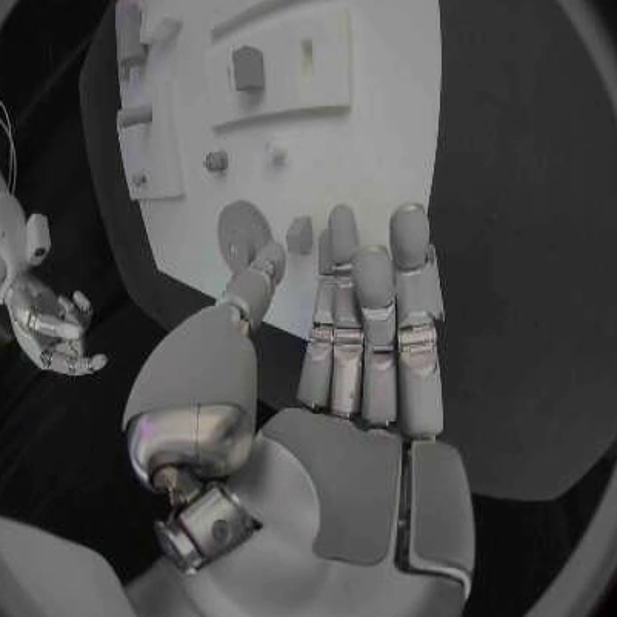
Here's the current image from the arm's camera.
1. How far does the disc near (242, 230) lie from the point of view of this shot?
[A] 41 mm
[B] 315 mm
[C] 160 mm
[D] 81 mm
[C] 160 mm
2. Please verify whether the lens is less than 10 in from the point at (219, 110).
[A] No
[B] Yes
[B] Yes
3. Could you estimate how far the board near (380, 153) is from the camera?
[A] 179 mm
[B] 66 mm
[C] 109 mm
[C] 109 mm
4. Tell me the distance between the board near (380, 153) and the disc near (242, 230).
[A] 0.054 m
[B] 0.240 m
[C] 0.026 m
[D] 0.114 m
[D] 0.114 m
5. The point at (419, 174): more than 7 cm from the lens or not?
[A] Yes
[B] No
[A] Yes
